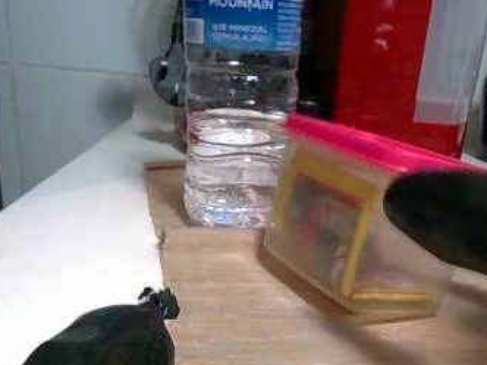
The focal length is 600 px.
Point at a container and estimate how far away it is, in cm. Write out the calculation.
Pixel: (332, 233)
Endpoints: (347, 309), (381, 136)
Size in pixels = sqrt((381 - 347)**2 + (309 - 136)**2) = 176 px
Physical size ~ 7.0 cm
Depth = focal length * physical size / size in pixels = 600 * 7.0 / 176 = 23.9 cm
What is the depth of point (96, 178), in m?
0.420
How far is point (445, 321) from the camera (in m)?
0.247
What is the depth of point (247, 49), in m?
0.297
